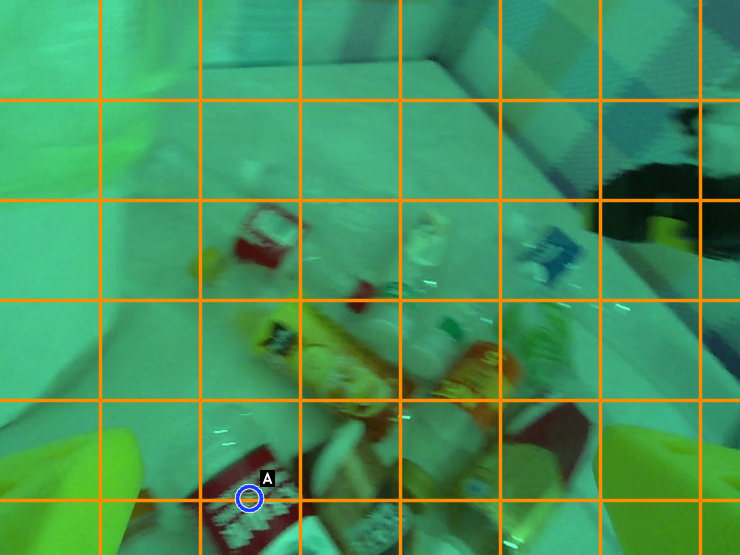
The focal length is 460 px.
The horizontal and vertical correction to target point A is 66mm to the left and 153mm down.
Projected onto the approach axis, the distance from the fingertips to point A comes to 108mm.
